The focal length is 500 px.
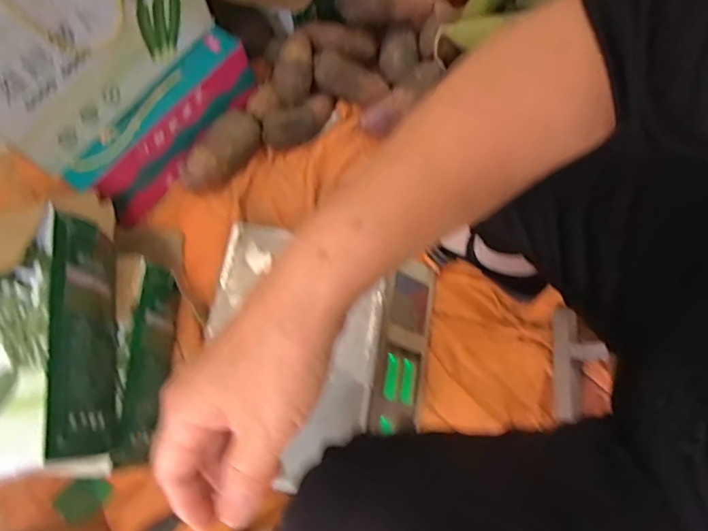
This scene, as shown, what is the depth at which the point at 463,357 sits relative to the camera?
740 mm

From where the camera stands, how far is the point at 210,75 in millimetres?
793

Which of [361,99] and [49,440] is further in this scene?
[361,99]

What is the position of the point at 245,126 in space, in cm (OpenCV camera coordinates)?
(-17.8, -22.7, 82.6)

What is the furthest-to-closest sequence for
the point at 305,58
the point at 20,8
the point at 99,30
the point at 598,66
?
the point at 305,58 → the point at 99,30 → the point at 20,8 → the point at 598,66

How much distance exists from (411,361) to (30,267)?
1.580 feet

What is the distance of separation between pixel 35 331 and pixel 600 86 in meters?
0.537

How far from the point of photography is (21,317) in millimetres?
511

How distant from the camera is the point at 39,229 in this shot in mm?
535

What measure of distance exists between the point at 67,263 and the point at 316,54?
0.517 m

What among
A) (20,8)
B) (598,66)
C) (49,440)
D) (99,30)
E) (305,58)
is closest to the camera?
(598,66)

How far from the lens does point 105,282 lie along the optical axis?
0.619 metres

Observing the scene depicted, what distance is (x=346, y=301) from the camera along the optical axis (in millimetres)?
215

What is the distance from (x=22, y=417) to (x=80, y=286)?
15.1 centimetres

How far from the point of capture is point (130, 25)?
692 millimetres

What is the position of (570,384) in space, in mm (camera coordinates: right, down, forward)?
(309, 171, 719)

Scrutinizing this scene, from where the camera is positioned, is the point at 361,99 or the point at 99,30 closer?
the point at 99,30

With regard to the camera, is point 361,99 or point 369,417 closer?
point 369,417

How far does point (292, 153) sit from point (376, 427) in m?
0.473

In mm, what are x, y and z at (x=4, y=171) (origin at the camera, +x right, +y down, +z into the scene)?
(-638, -171, 919)

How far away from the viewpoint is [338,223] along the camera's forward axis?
0.690 feet

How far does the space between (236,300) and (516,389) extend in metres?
0.415

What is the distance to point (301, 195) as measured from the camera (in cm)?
83.5
